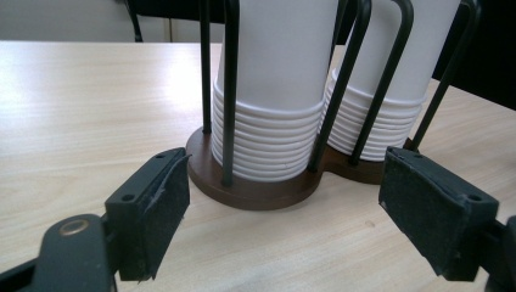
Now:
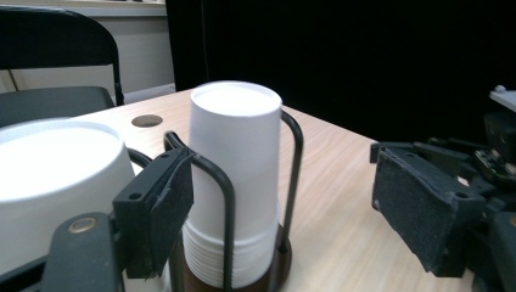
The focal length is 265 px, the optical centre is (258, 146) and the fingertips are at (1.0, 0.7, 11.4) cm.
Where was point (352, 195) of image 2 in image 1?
[495, 147]
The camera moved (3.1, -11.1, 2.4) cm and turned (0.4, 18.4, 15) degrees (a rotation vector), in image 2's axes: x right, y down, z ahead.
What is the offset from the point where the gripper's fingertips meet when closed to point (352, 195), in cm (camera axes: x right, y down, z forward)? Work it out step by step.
Same point in image 1: (495, 147)
Lens distortion: small
With the camera's turn undone = (495, 147) rotated by (-0.4, -18.4, -15) degrees = (368, 108)
Shift in y = 108 - 195 = -87 px
Pixels from centre = 108 - 146 = -38 px
Depth = (focal length · move down - pixels from centre · move ahead) / shift = (265 · (-11.1) - (-38) · 2.4) / (-87) = (-2941.5 - (-91.2)) / (-87) = -2850.3 / (-87) = 32.8 cm
Right of the camera = (x - centre x) · depth / focal length = (352 - 258) · 32.8 / 265 = 11.6 cm
Down from the camera = (y - centre y) · depth / focal length = (195 - 146) · 32.8 / 265 = 6.1 cm
Offset = (right, down, depth) - fingertips = (11.6, 6.1, 32.8) - (1.0, 0.7, 11.4) = (10.6, 5.4, 21.4) cm
Is that point where the fingertips would close? no
